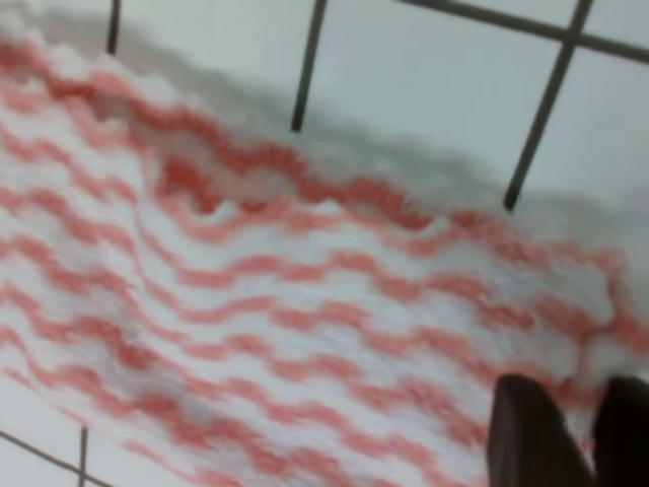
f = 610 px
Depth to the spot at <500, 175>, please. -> about 12.7 cm
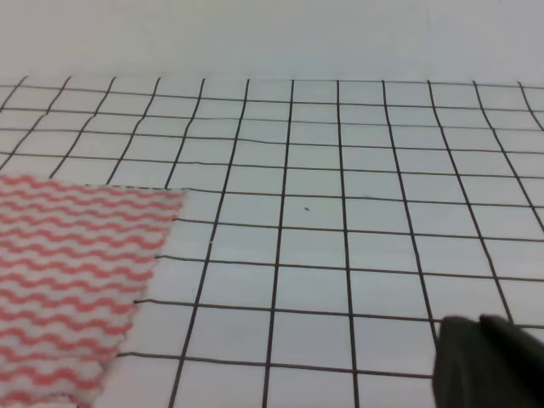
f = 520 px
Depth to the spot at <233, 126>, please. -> about 49.1 cm
